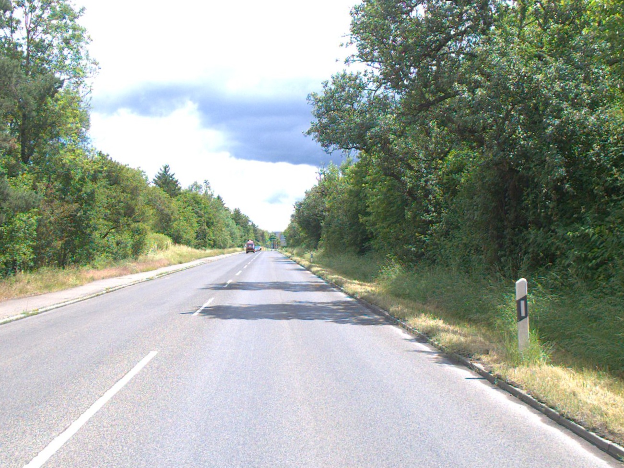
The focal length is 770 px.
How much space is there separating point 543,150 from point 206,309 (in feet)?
28.0

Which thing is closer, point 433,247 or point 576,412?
point 576,412

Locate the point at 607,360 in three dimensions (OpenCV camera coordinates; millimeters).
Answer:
(3943, 1616, 10420)

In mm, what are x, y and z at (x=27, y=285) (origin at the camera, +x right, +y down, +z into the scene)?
(-9856, 1705, 26562)

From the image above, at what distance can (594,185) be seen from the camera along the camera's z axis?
1647cm

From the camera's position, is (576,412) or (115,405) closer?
(576,412)

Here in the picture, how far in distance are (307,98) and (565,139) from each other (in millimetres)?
17450

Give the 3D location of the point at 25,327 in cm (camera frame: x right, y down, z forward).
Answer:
(-610, 189, 1632)

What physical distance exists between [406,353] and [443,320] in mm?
4791

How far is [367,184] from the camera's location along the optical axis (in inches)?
1904

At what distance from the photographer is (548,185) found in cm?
1622

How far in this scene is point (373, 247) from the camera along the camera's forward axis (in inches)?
1940

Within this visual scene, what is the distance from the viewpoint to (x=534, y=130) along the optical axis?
55.6 ft

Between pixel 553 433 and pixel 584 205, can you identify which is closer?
pixel 553 433

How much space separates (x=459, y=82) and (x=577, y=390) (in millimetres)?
11435

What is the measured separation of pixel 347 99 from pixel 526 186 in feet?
40.8

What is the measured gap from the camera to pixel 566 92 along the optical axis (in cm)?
1603

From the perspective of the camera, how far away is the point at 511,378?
8.60 m

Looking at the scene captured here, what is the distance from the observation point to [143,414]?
22.8 feet

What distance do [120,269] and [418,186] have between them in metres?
19.0

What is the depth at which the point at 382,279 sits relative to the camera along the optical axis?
93.8ft

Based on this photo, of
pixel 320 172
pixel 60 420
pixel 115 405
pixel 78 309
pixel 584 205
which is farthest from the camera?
pixel 320 172

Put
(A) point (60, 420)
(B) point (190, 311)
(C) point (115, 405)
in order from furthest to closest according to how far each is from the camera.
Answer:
(B) point (190, 311) → (C) point (115, 405) → (A) point (60, 420)
